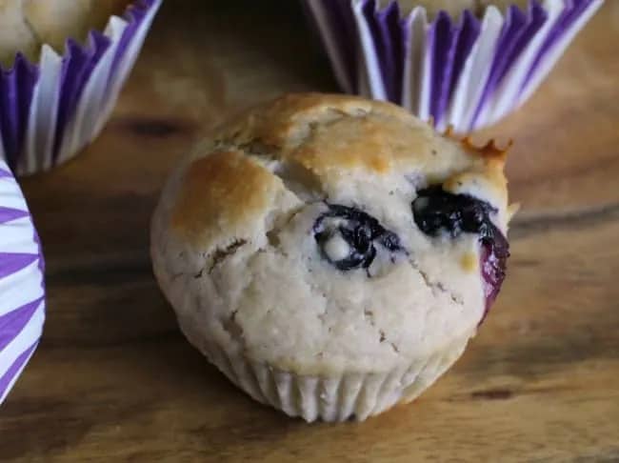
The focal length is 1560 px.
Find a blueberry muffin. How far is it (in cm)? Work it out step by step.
Pixel: (331, 251)
Endpoints: (154, 260), (506, 243)
Size in pixels = √((506 - 154)² + (260 - 243)²) = 352 px
True size ≈ 6.7 cm
Distance from the camera = focal length × true size / size in pixels = 1560 × 6.7 / 352 = 29.7 cm
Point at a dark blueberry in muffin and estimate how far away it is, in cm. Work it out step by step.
Pixel: (466, 221)
Endpoints: (427, 189), (504, 278)
Size in pixels = √((504 - 427)² + (278 - 189)²) = 118 px
True size ≈ 2.3 cm
Distance from the camera = focal length × true size / size in pixels = 1560 × 2.3 / 118 = 30.4 cm
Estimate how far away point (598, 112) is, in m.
0.38
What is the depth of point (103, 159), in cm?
35.9
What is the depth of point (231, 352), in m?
0.29
